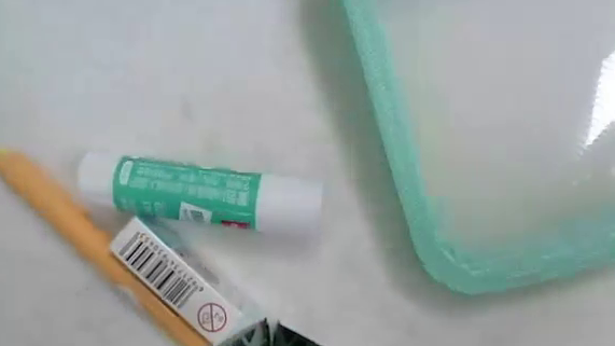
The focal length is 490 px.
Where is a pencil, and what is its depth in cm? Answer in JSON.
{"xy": [46, 196], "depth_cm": 15.9}
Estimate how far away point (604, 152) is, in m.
0.157
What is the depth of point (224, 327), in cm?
15.7
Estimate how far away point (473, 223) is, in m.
0.162
